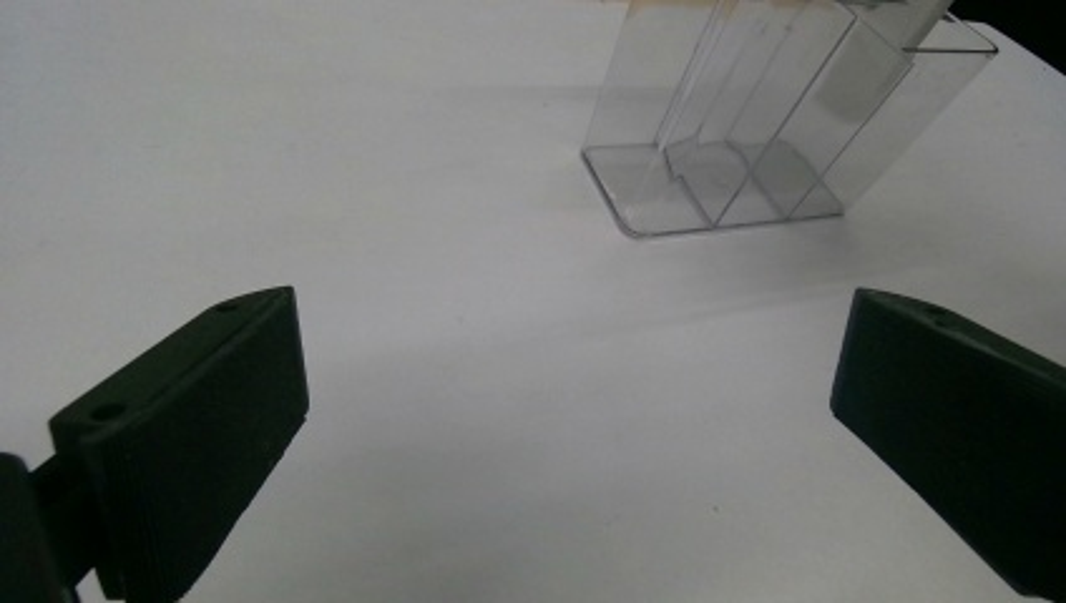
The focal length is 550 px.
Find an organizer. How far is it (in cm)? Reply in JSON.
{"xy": [770, 96], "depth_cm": 18.1}
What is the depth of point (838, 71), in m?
0.18
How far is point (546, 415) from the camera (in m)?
0.17
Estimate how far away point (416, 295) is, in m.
0.19
